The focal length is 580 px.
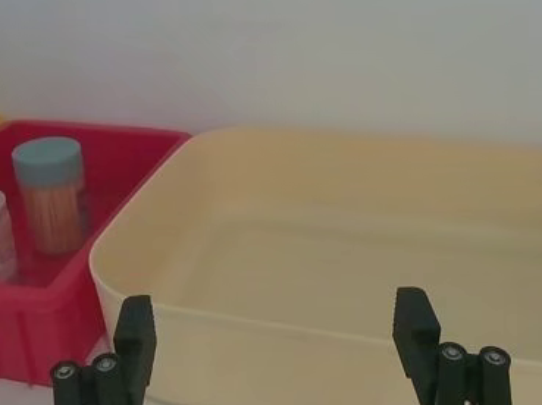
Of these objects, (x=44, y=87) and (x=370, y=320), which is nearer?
(x=370, y=320)

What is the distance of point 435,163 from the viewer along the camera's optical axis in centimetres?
46.4

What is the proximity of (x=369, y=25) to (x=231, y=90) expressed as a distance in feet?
0.432

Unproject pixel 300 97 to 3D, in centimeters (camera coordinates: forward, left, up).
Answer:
(49.9, -2.5, 9.1)

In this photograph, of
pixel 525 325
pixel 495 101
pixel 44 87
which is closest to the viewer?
pixel 525 325

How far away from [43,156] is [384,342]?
0.279 m

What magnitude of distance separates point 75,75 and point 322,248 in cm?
28.5

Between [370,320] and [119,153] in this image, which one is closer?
[370,320]

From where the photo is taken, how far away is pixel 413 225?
48.3 centimetres

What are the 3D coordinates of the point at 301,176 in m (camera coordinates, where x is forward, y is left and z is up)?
(0.493, -0.026, 0.022)

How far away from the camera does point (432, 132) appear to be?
1.597 ft

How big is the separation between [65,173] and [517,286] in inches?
13.25

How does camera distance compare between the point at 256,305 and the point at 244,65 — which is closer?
the point at 256,305

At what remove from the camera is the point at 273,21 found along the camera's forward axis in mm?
470

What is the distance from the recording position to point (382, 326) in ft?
1.294

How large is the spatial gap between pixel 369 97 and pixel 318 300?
0.179 meters

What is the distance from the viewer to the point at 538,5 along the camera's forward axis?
1.382ft

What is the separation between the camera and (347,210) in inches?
19.49

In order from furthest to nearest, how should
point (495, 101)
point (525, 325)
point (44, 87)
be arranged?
point (44, 87), point (495, 101), point (525, 325)

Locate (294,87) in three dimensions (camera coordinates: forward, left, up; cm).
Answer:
(49.5, -2.0, 10.0)

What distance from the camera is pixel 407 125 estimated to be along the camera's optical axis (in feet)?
1.604

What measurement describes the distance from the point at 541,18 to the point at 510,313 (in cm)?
21.6

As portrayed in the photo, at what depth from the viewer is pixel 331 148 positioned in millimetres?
478
